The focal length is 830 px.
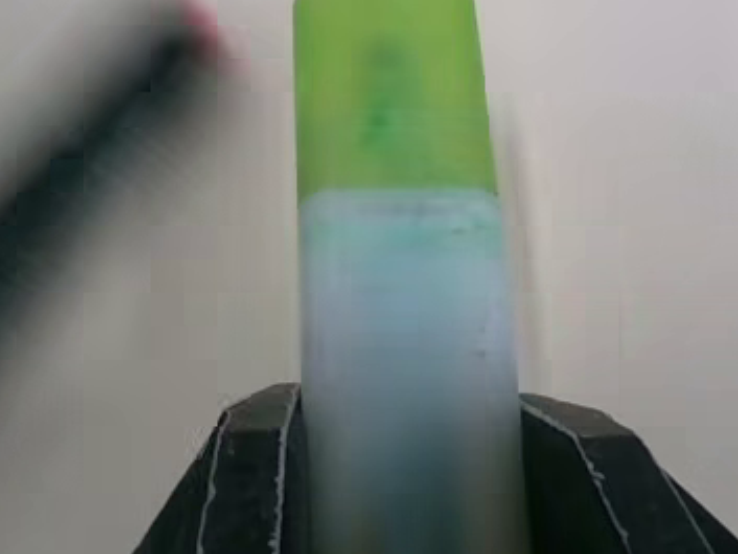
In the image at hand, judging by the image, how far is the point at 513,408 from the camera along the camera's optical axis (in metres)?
0.088

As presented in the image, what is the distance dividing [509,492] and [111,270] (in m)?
0.090

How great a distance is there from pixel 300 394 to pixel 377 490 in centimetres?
1.6

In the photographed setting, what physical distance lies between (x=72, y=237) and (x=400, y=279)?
3.21 inches

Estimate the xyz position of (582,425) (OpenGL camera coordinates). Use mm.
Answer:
(21, -15, -81)

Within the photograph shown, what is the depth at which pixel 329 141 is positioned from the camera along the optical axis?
3.89 inches

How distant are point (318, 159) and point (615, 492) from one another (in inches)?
2.01

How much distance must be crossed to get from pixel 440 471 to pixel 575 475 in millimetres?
14

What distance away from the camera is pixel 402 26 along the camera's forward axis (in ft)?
0.350

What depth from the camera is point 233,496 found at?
0.223 ft

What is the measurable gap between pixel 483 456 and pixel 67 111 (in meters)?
0.113

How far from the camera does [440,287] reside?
3.56 inches

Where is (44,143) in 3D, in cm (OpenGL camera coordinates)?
(-6.0, 2.5, -15.3)

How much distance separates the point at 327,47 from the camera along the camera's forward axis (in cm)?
10.4

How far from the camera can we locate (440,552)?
79mm

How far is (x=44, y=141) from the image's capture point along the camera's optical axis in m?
0.153

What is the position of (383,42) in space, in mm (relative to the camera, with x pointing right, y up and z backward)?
(2, 29, -105)

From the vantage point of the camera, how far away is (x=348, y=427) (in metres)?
0.084
